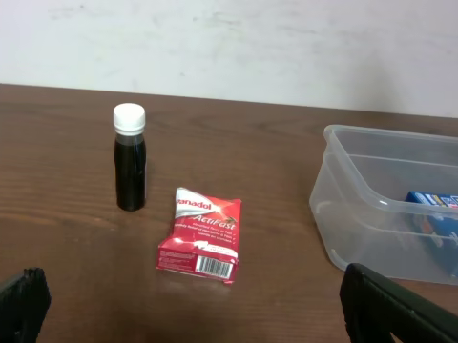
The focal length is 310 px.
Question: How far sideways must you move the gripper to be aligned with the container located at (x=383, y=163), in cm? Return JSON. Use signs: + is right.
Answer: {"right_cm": 21.4}

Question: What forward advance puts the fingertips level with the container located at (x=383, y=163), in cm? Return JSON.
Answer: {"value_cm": 23.5}

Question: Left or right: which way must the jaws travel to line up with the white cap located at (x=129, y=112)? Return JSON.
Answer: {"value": "left"}

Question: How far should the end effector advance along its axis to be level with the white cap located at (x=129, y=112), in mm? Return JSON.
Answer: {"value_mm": 213}

